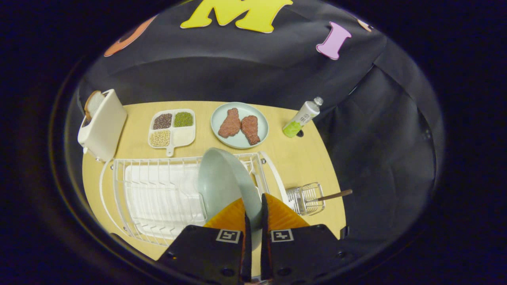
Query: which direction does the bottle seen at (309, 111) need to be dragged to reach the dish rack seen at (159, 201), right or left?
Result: Left
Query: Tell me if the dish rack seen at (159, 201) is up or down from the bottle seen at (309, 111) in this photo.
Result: Down
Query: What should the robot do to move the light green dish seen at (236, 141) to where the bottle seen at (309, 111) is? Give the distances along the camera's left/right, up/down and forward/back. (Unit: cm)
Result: Right by 23.4 cm, up by 11.2 cm and back by 4.5 cm
